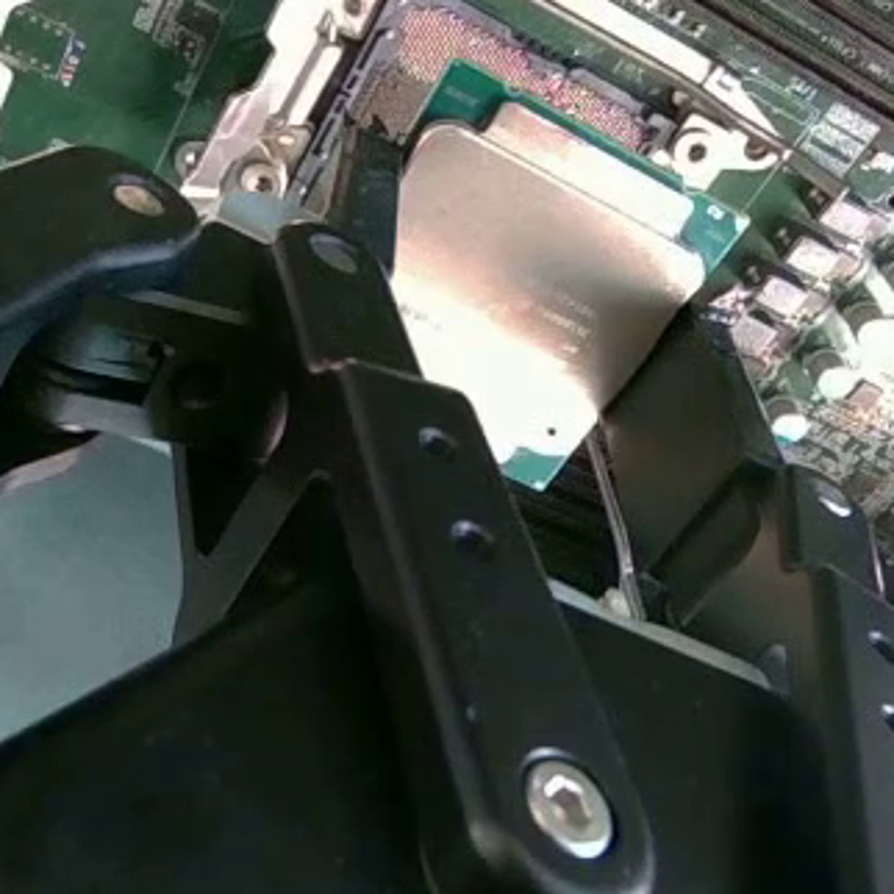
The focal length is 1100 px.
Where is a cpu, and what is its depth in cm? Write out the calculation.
Pixel: (540, 251)
Edge pixels: (404, 173), (639, 359)
Span in pixels = √((639 − 404)² + (359 − 173)²) = 300 px
Real span ≈ 4.2 cm
Distance = focal length × real span ÷ span in pixels = 1100 × 4.2 ÷ 300 = 15.4 cm
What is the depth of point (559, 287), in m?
0.148
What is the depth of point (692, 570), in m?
0.127
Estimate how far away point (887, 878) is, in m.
0.069
